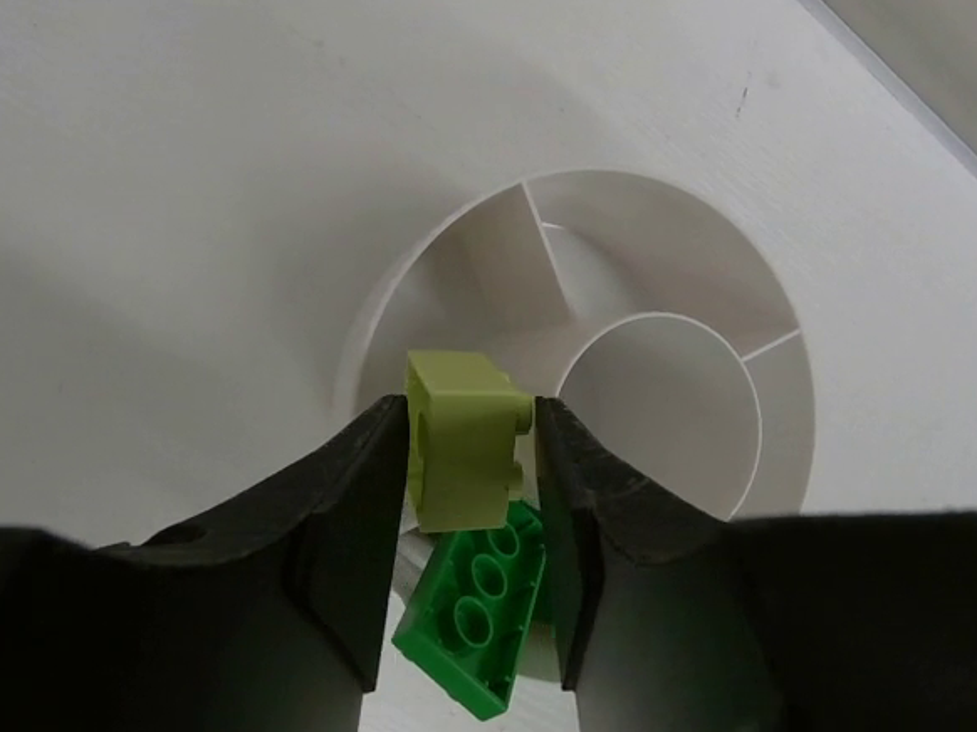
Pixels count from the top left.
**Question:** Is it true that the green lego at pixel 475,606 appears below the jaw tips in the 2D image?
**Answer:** Yes

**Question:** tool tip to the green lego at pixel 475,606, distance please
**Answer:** 0.057 m

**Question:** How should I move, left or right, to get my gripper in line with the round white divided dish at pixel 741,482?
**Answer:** Right

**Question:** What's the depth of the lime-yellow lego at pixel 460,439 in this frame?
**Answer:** 0.135 m

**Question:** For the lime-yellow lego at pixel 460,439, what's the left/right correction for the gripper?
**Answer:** 0.001 m left

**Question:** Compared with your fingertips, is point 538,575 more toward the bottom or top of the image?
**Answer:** Bottom

